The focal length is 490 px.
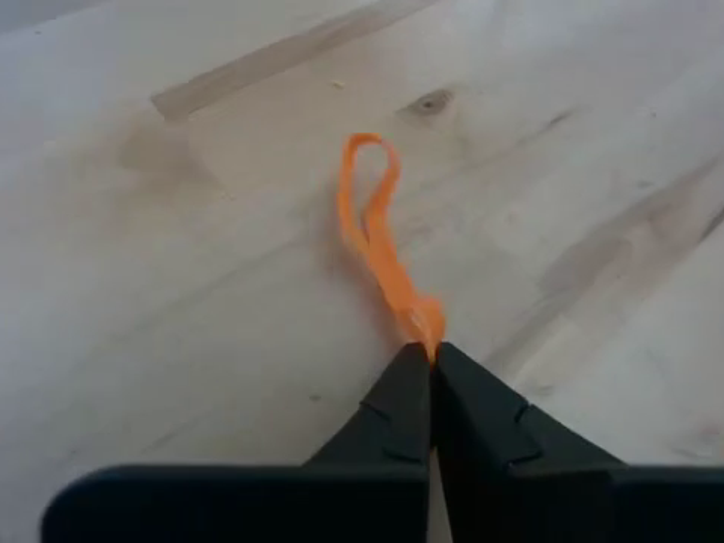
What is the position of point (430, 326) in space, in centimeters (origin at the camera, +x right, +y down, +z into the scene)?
(1.7, 1.3, 11.7)

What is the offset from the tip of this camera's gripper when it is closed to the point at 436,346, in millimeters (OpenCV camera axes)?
(2, -2, 6)

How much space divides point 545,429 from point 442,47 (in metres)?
0.14

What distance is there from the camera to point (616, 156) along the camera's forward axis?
149mm

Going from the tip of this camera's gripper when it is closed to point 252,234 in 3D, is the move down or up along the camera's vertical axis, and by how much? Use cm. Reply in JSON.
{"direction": "up", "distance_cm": 3.0}

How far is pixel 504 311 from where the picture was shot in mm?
122

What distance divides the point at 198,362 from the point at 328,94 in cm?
8.9

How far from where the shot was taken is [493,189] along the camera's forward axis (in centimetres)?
13.9

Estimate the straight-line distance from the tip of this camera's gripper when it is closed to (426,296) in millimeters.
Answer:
19

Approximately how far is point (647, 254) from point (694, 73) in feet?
0.29

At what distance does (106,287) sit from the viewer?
0.383 ft

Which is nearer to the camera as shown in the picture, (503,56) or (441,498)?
(441,498)

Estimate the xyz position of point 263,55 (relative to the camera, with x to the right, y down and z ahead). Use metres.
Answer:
(-0.031, -0.068, 0.155)

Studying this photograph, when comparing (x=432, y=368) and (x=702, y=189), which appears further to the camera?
(x=702, y=189)

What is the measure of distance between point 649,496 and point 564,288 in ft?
0.32

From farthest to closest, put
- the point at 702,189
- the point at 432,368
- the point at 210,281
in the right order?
the point at 702,189 → the point at 210,281 → the point at 432,368

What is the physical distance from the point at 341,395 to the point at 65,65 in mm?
126

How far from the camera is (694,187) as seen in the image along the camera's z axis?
0.15 metres

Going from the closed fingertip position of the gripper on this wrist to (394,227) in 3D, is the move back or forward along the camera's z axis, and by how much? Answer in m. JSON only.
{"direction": "forward", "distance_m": 0.022}

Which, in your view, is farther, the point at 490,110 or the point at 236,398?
the point at 490,110

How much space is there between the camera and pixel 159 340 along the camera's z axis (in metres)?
0.11

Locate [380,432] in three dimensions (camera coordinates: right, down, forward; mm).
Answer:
(3, 22, 66)

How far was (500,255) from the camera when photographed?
0.424ft

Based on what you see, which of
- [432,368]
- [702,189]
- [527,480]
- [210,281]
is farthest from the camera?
[702,189]

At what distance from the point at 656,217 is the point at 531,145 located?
0.140ft

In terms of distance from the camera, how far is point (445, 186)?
138 mm

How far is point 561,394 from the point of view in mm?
113
